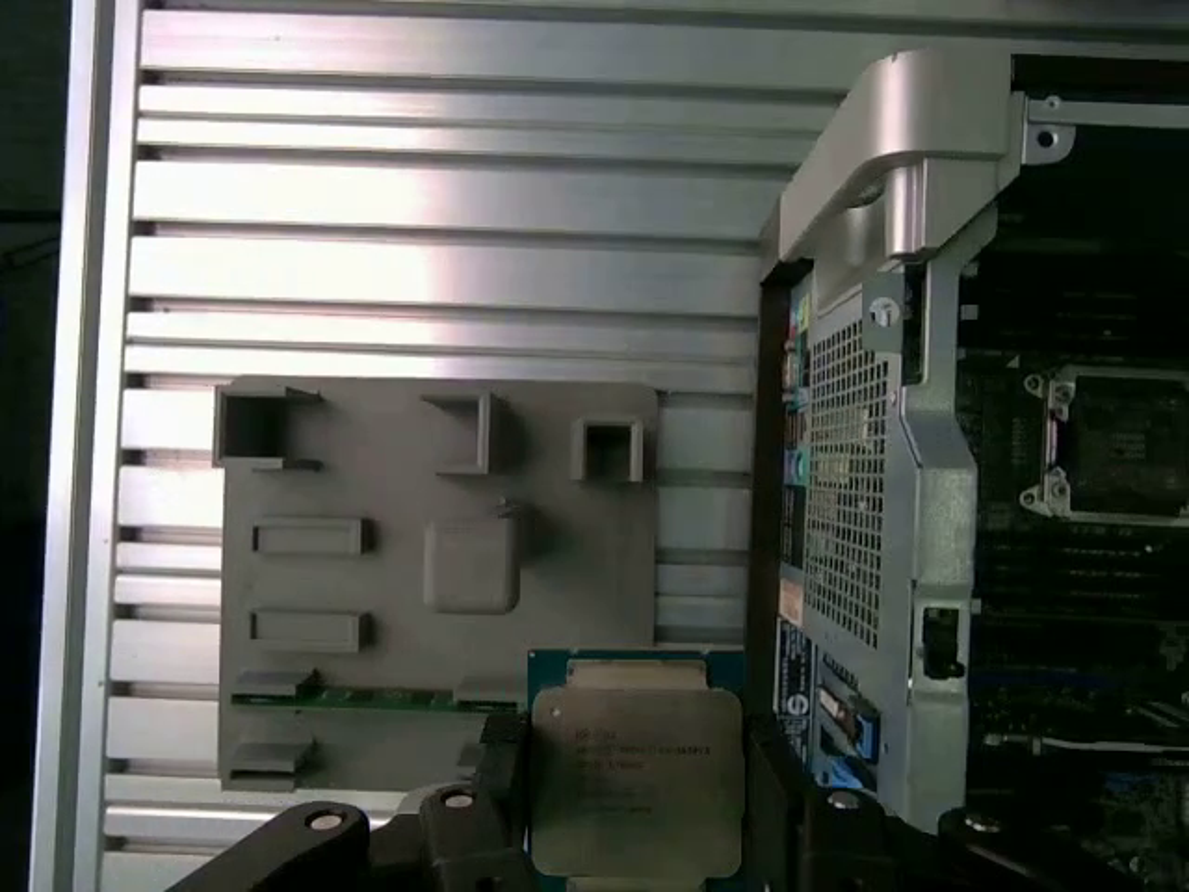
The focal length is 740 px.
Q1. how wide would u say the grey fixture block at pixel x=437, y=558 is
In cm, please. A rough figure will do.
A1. 3 cm.

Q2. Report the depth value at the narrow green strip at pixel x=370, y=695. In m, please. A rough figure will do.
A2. 0.36 m.

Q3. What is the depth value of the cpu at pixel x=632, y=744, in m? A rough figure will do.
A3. 0.15 m.

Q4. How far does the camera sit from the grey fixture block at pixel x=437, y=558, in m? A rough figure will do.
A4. 0.23 m.

